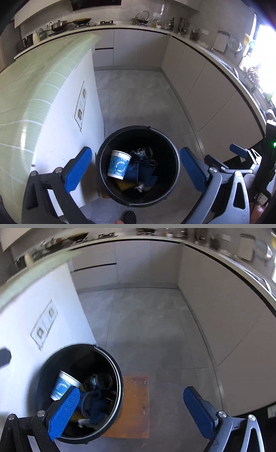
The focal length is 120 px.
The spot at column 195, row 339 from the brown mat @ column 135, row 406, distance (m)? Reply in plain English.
Best guess: 0.94 m.
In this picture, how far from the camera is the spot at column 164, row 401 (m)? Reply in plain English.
I'd say 0.78 m.
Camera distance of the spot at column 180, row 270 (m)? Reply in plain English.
Around 1.40 m.
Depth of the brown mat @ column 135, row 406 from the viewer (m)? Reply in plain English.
0.41 m.
